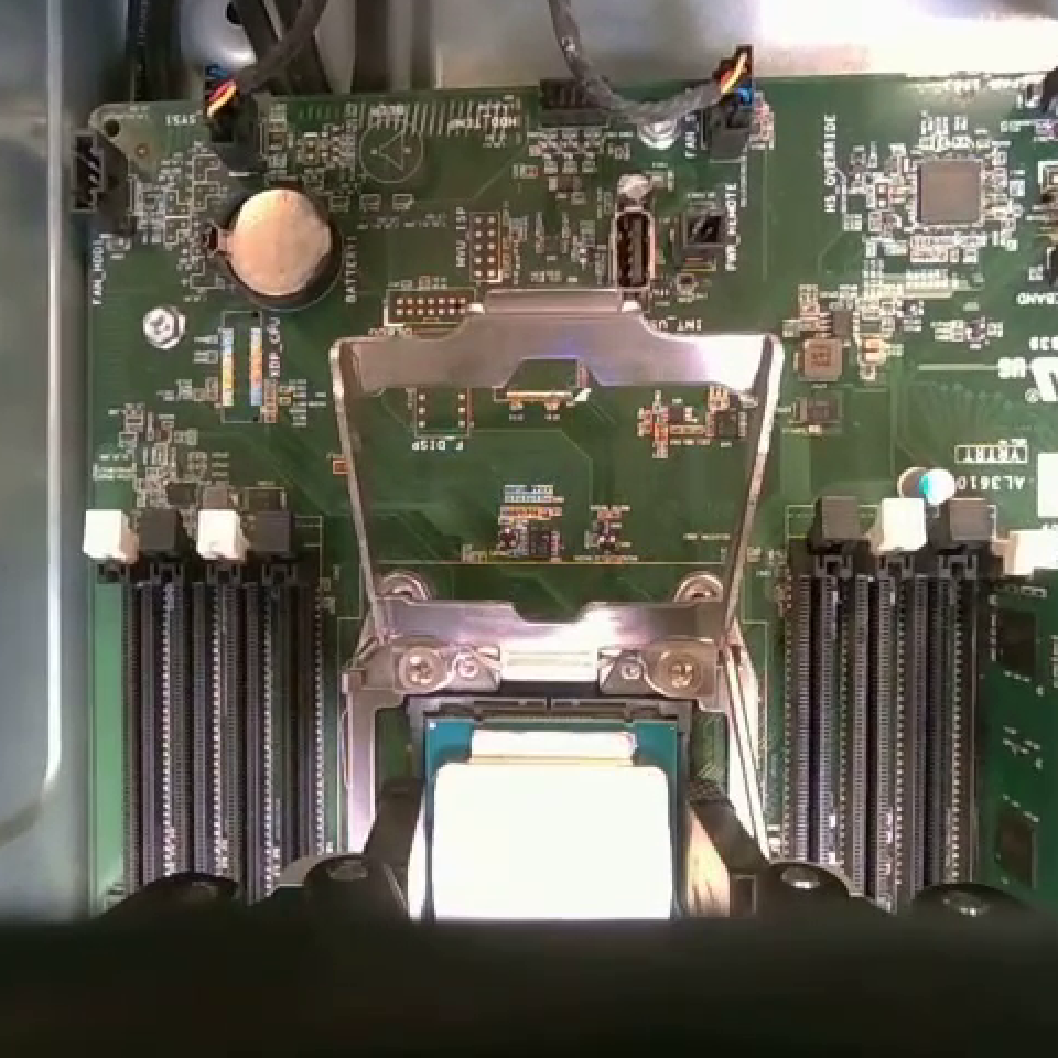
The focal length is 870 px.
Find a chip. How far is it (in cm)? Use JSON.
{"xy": [951, 181], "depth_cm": 15.6}
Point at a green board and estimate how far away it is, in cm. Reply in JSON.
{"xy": [995, 375], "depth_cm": 15.6}
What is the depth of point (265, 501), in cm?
16.6
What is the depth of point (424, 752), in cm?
16.3
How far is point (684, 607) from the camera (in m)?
0.150
